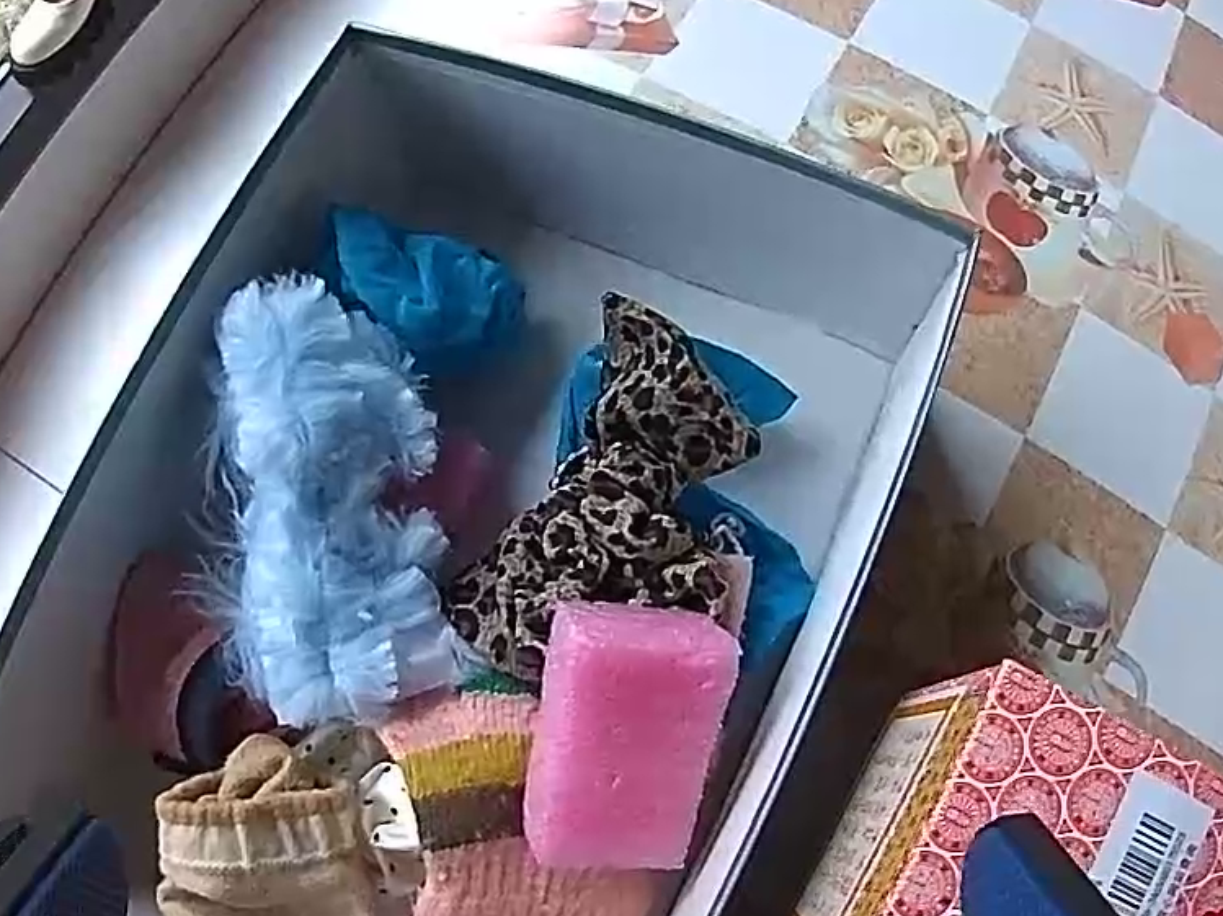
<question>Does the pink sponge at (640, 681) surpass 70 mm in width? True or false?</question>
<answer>false</answer>
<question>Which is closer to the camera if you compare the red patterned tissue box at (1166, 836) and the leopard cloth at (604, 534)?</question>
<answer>red patterned tissue box</answer>
